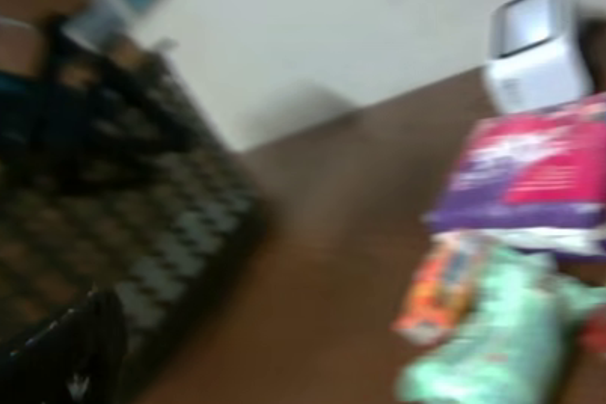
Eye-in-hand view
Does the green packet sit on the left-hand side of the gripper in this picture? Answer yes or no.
No
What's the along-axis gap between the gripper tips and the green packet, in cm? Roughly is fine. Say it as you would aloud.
Eleven centimetres
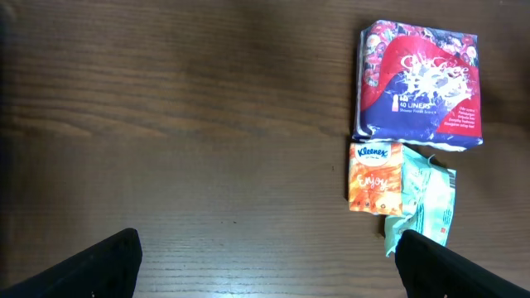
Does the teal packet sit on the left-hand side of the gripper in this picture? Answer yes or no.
No
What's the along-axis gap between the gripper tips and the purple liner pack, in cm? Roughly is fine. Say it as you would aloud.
Nineteen centimetres
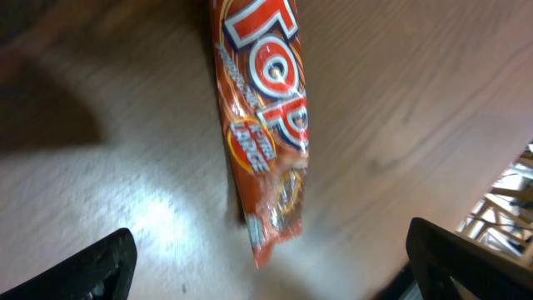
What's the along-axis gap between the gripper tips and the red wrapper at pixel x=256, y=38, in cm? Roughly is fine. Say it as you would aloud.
Six centimetres
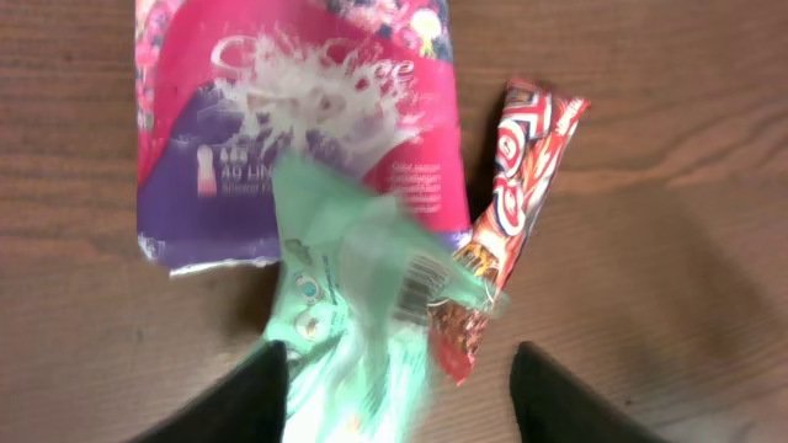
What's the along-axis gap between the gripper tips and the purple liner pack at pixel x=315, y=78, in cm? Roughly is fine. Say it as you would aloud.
Nine centimetres
